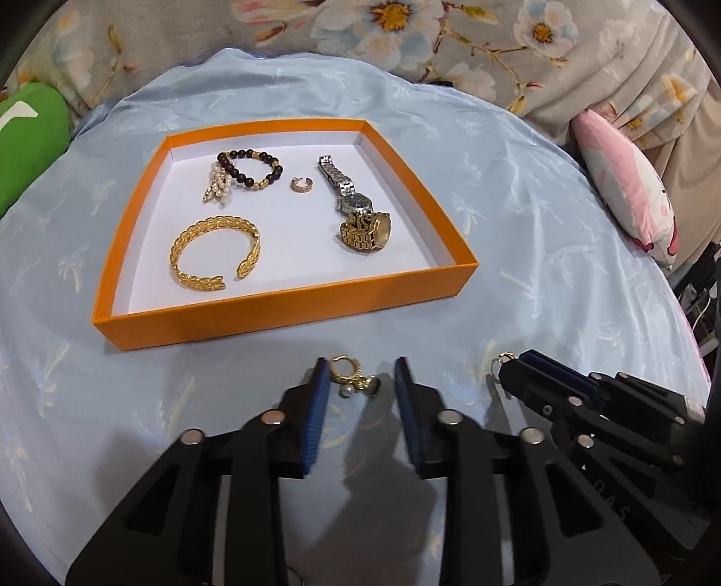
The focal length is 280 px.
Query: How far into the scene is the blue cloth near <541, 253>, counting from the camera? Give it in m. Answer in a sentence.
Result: Along the camera's viewing axis, the blue cloth near <541, 253> is 0.22 m out.
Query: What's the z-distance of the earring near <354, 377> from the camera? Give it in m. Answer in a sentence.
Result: The camera is separated from the earring near <354, 377> by 0.13 m.
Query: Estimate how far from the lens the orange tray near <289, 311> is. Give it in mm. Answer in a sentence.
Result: Relative to the camera, the orange tray near <289, 311> sits at a depth of 126 mm.
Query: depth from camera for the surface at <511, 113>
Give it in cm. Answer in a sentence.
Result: The estimated depth of the surface at <511, 113> from the camera is 45 cm.
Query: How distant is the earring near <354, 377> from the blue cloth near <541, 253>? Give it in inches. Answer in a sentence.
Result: Measured in 3D, the distance from the blue cloth near <541, 253> to the earring near <354, 377> is 9 in.
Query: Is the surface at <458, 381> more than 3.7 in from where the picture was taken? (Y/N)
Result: Y
